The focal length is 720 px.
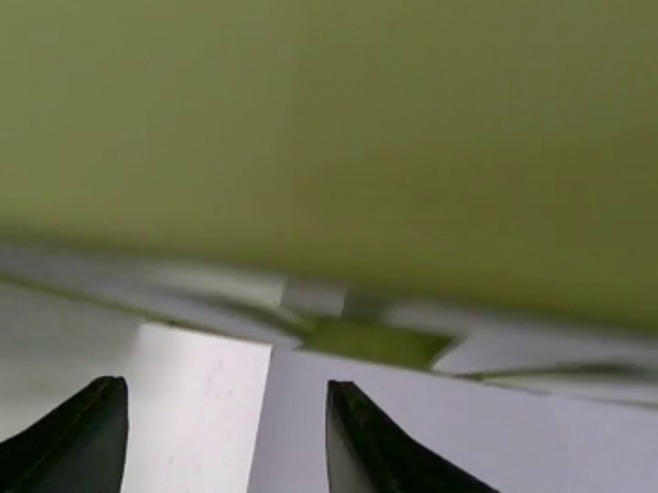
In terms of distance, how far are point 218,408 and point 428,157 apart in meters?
0.450

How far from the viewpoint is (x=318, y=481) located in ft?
2.136

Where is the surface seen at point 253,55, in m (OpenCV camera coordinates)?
(-0.004, -0.011, 0.042)

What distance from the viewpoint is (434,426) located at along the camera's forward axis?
653mm

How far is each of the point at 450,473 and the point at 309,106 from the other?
0.066 m

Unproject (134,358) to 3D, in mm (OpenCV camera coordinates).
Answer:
(-87, 50, 312)

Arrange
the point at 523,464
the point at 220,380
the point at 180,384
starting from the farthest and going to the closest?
the point at 523,464, the point at 220,380, the point at 180,384

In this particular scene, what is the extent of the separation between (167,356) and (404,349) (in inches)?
5.39

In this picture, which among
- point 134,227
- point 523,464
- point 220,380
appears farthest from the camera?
point 523,464

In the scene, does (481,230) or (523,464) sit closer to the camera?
(481,230)

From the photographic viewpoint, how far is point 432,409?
2.151ft

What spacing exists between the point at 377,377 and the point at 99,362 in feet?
1.370

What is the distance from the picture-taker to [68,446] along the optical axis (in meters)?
0.097

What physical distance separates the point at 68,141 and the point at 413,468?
6.9cm

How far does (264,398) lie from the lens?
0.666 meters

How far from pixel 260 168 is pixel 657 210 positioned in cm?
2.2

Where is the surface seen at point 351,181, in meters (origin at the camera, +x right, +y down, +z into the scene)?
(0.001, -0.004, 0.042)

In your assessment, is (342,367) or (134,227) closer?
(134,227)

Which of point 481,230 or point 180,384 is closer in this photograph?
point 481,230

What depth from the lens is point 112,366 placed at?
0.950ft

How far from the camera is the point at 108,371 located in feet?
0.945

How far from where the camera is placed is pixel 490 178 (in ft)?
0.137

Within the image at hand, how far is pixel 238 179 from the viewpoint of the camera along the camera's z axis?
4.1cm
